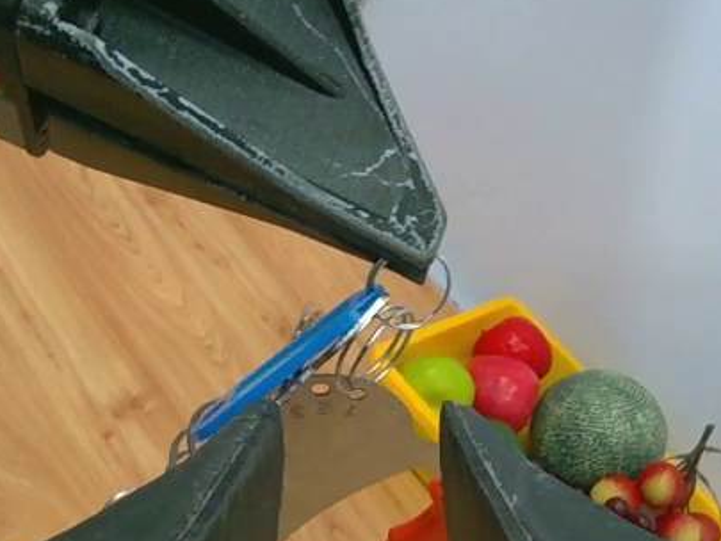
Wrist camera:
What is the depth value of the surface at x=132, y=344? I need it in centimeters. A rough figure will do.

59 cm

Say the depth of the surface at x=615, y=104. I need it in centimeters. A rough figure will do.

75 cm

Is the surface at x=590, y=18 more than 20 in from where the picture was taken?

yes

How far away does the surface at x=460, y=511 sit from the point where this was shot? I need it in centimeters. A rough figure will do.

12 cm

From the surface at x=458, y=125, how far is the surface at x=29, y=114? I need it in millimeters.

750 mm

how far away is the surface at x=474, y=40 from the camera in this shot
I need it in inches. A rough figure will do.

33 in

